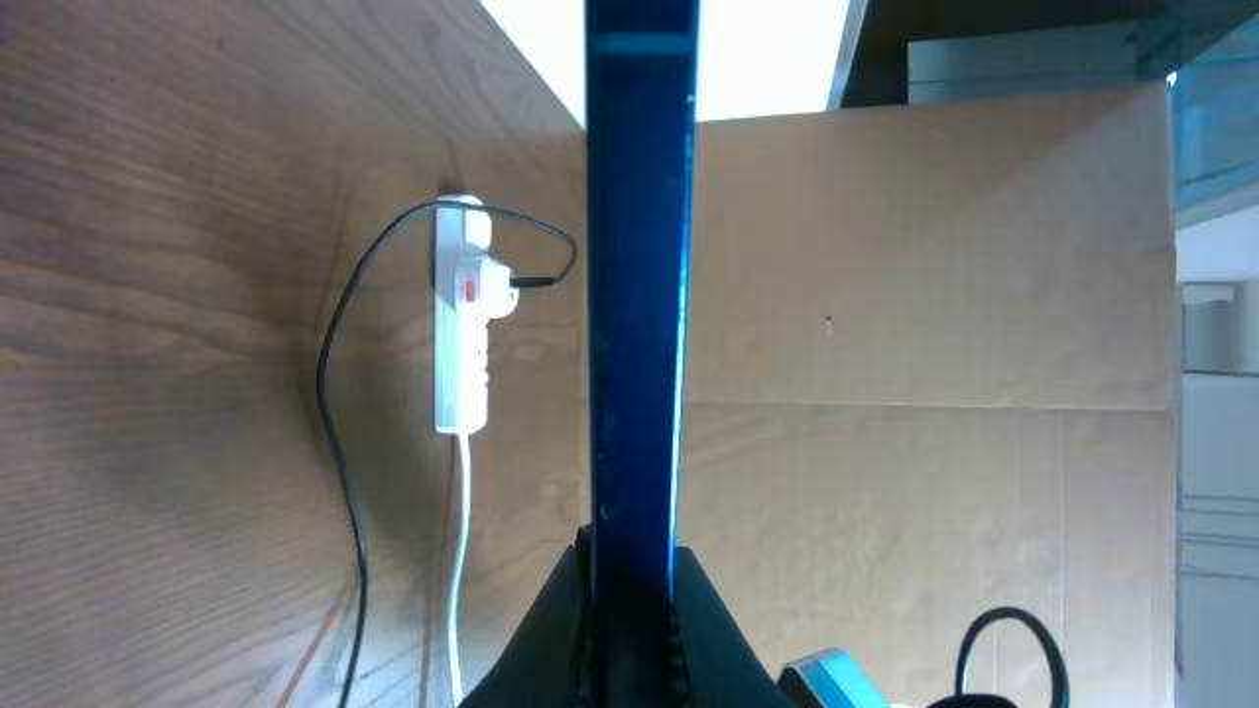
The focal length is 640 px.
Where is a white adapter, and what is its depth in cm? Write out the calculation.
Position in the image: (475, 294)
Endpoints: (476, 211), (476, 429)
Span in pixels = 429 - 211 = 218 px
Physical span ≈ 19.4 cm
Distance from the camera = focal length * physical span / span in pixels = 640 * 19.4 / 218 = 57.0 cm
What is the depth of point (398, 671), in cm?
50.3
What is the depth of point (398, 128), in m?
0.495
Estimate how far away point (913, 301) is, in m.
0.862
